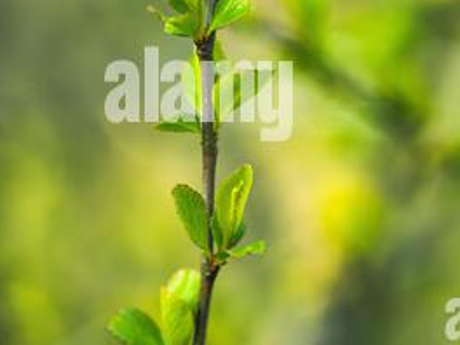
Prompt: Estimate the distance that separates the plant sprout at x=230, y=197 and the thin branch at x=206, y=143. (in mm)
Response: 15 mm

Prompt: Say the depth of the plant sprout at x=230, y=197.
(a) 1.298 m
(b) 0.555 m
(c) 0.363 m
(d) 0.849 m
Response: (c) 0.363 m

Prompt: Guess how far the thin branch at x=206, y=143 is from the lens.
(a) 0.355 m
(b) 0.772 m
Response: (a) 0.355 m

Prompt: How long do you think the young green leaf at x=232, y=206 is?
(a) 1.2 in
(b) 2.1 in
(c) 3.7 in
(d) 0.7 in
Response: (d) 0.7 in

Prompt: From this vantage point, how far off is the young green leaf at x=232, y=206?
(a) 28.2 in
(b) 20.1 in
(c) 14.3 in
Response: (c) 14.3 in

